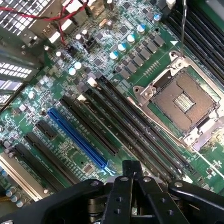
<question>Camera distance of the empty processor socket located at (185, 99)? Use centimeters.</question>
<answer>20.7</answer>
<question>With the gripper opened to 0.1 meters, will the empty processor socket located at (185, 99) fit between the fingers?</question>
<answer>yes</answer>
